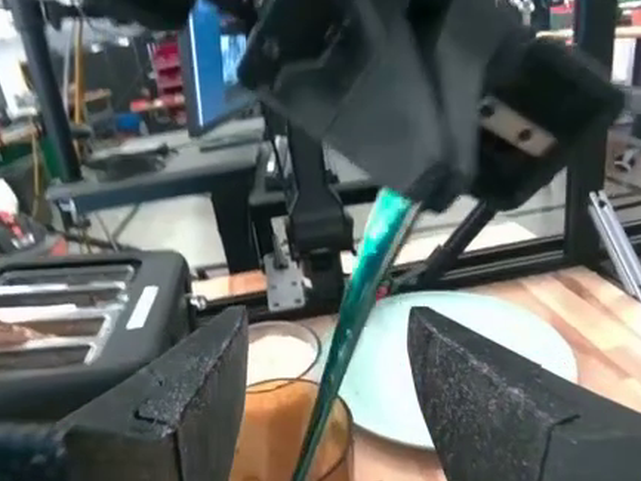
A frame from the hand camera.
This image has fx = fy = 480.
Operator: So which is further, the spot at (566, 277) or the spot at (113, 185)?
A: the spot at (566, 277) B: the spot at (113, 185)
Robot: B
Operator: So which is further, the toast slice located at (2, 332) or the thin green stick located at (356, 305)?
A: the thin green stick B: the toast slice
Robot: B
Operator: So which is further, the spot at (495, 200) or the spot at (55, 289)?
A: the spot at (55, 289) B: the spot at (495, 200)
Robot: A
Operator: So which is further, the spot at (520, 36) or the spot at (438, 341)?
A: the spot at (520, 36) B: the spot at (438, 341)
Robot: A
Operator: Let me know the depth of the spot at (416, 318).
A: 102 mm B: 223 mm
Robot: A
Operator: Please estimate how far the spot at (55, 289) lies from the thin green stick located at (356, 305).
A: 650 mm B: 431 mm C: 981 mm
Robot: B
